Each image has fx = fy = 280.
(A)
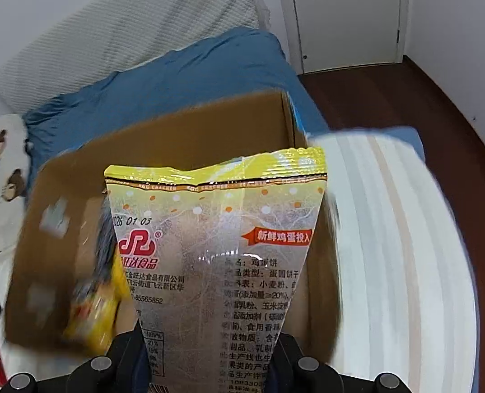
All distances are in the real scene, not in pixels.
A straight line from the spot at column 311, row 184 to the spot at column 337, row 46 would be 51.5 in long.
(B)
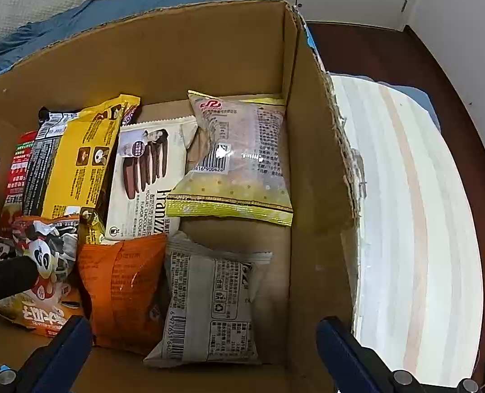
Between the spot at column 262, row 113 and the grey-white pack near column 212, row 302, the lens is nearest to the grey-white pack near column 212, row 302.
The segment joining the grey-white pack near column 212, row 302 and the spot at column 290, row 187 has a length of 4.0 in.
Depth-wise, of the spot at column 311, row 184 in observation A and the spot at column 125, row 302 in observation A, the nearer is the spot at column 311, row 184 in observation A.
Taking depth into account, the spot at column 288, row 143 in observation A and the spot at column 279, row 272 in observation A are 10.5 in apart.
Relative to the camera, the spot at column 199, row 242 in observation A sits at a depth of 3.2 in.
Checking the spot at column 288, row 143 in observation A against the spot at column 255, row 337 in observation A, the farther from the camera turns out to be the spot at column 288, row 143 in observation A.
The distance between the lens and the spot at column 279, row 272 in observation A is 3.2 in.
